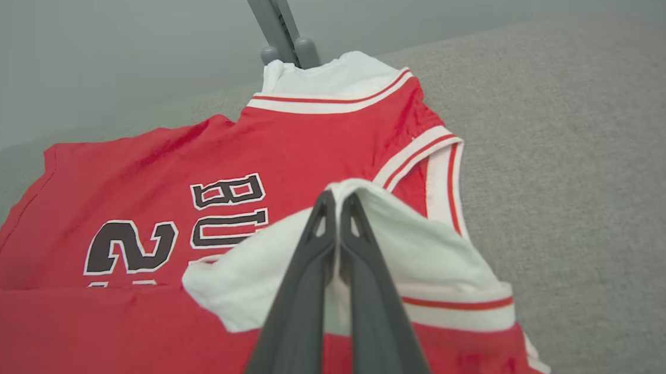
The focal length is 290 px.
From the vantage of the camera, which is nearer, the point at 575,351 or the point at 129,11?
the point at 575,351

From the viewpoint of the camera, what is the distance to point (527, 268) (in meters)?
0.153

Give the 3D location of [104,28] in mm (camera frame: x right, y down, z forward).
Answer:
(-410, -284, 505)

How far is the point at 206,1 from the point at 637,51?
562 millimetres

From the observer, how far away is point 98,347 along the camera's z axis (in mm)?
175

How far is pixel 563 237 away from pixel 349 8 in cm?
48.2

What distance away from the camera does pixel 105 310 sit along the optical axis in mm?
185

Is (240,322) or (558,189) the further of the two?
(558,189)

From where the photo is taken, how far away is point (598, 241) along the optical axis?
152 mm

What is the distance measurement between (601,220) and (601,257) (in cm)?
2.3

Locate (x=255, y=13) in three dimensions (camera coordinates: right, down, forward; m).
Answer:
(-0.135, -0.302, 0.494)

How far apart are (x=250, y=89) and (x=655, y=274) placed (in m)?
0.351

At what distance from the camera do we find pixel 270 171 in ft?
0.742

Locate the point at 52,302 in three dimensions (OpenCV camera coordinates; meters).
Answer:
(-0.191, 0.079, 0.193)

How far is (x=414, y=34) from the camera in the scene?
523mm

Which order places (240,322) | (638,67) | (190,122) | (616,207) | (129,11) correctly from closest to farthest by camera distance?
(240,322), (616,207), (638,67), (190,122), (129,11)

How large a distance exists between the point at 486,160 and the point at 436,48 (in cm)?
14.6

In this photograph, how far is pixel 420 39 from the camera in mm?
532

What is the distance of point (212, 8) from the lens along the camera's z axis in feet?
1.576

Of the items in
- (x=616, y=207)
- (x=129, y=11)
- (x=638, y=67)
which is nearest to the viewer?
(x=616, y=207)

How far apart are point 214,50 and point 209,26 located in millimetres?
49

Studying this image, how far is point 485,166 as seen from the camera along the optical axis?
189 millimetres

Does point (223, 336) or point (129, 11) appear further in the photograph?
point (129, 11)
